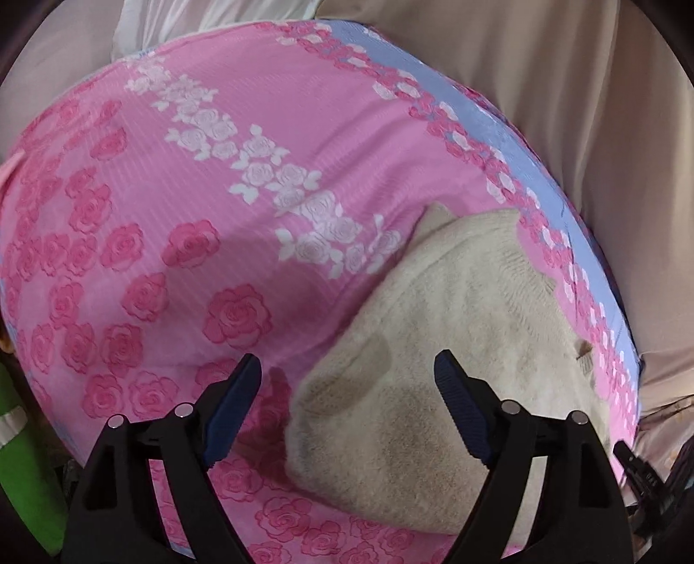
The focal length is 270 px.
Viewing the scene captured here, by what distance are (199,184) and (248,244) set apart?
0.195ft

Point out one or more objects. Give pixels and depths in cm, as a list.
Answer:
- cream knitted sweater (456, 339): 15.8 cm

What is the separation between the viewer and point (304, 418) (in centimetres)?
11.4

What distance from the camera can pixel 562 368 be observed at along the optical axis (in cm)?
20.4

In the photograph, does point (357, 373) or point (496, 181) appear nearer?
point (357, 373)

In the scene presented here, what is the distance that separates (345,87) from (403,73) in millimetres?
158

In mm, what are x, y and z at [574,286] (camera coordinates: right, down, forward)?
(354, 7, 306)

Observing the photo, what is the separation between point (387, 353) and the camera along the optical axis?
0.138 m

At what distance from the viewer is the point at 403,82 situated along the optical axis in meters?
0.300

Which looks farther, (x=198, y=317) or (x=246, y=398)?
(x=198, y=317)

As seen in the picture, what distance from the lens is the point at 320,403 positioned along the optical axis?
0.387 feet

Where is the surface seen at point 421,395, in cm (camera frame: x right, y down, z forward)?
(4.1, 6.2, 13.3)

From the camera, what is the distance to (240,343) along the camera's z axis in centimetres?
12.9

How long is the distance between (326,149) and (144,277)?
16.3 centimetres

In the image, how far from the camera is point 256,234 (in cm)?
15.4

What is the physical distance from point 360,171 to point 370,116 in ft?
0.295

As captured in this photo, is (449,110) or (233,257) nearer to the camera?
(233,257)

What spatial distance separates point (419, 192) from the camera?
0.219 meters
